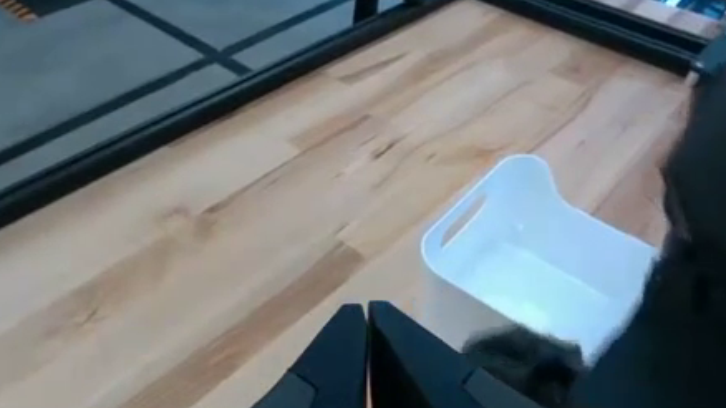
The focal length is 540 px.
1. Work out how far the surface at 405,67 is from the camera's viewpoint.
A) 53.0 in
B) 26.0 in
B
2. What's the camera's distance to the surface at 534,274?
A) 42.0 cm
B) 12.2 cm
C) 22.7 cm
A
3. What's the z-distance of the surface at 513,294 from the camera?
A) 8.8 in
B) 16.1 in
B
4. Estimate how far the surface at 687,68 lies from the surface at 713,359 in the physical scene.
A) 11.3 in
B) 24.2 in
B
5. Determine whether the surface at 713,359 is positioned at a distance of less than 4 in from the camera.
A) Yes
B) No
B
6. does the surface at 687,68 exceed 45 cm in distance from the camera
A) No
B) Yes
B
